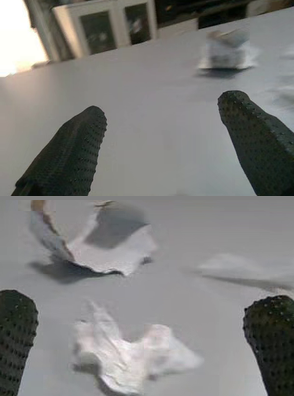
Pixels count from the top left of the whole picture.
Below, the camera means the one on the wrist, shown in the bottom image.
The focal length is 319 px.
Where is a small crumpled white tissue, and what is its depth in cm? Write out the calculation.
Position in the image: (130, 353)
Endpoints: (74, 339), (180, 372)
Apparent span = √((180 - 74)² + (372 - 339)²) = 111 px
True span ≈ 8.6 cm
Distance = focal length · true span / apparent span = 319 · 8.6 / 111 = 24.7 cm
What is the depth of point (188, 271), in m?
0.390
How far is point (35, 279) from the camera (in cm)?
36.3
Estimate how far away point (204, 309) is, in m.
0.317
